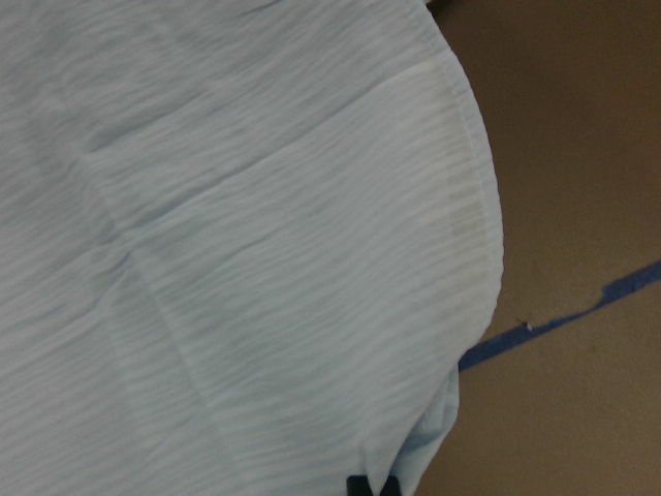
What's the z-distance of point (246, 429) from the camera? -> Roughly 23.9 cm.
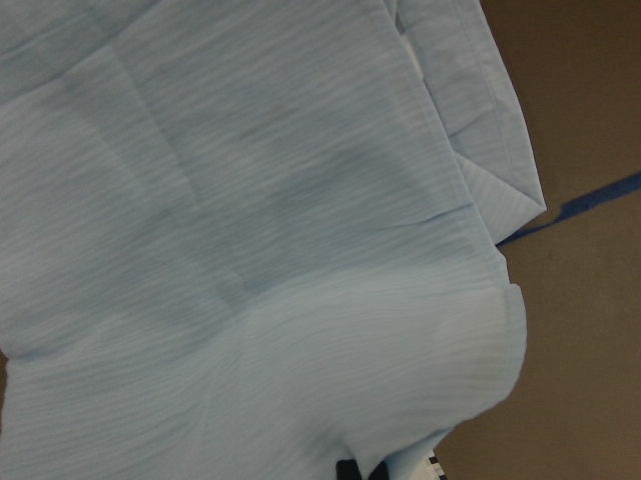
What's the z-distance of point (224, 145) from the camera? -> Roughly 26.8 cm.
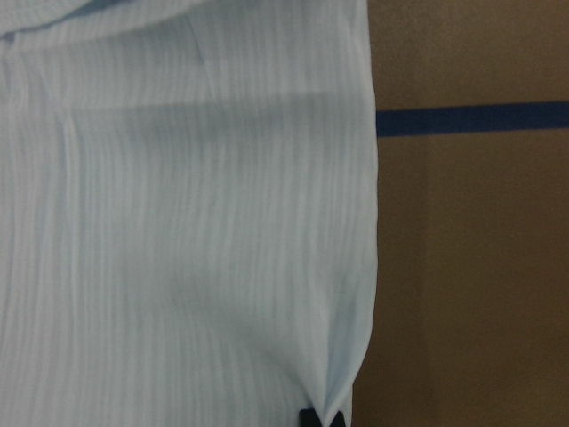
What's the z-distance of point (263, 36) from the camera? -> Roughly 16.0 cm.
